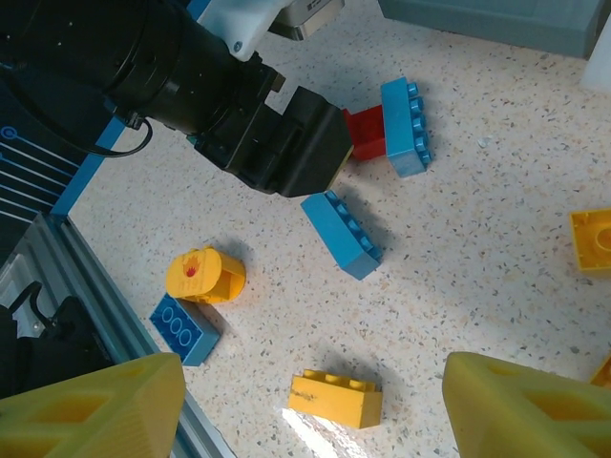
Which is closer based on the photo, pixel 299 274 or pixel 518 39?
pixel 518 39

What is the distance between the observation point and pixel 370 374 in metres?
0.24

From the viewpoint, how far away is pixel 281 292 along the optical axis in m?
0.29

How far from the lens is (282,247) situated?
30.9 cm

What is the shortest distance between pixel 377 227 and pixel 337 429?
0.14 metres

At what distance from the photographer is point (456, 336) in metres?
0.22

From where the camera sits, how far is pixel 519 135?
24.2cm

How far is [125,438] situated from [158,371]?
15 millimetres

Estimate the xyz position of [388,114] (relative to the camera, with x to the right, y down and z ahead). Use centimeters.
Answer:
(5.7, -8.3, 26.2)

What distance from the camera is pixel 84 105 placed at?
21.70 inches

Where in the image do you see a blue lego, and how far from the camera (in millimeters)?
[343, 236], 247 millimeters

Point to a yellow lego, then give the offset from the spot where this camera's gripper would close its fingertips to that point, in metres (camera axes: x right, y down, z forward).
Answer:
[336, 399], offset (0.016, 0.060, 0.119)

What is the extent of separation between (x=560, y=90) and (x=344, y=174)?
0.15m

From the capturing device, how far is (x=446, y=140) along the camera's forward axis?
0.27 metres

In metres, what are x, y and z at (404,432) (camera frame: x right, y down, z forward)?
(0.057, 0.117, 0.217)

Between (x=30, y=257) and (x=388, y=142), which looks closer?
(x=388, y=142)

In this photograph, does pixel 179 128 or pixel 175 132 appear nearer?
pixel 179 128

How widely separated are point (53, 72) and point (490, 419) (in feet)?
0.64

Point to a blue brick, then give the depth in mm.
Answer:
(186, 329), 301 mm

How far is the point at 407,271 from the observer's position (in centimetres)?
25.0
